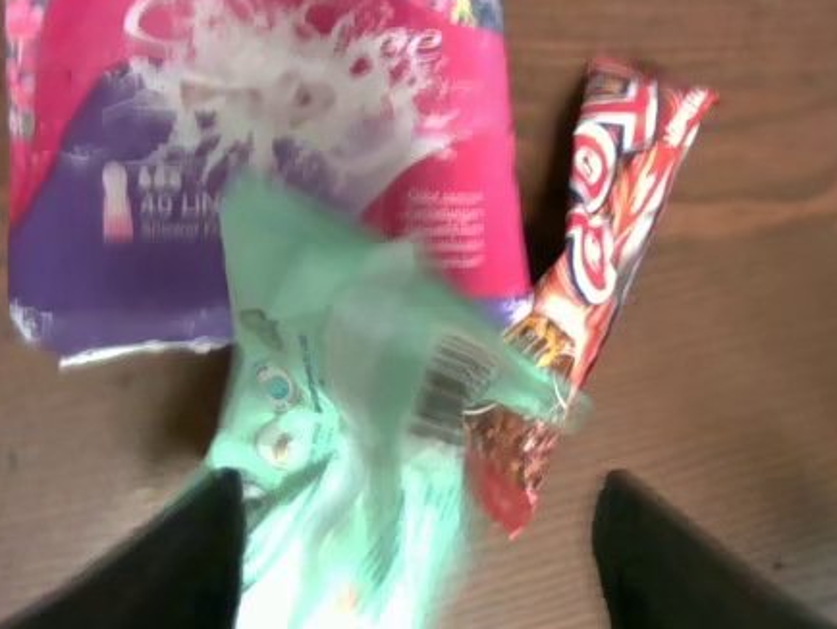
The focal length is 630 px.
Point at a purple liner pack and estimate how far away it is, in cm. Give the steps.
Pixel: (288, 56)
Opposite edges: (12, 148), (511, 140)
Apparent size = √((511 - 12)² + (148 - 140)²) = 499 px
Actual size ≈ 12.4 cm
Depth = focal length · actual size / apparent size = 630 · 12.4 / 499 = 15.7 cm
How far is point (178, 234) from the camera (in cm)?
14.6
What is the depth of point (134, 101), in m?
0.14
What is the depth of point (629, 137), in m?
0.22
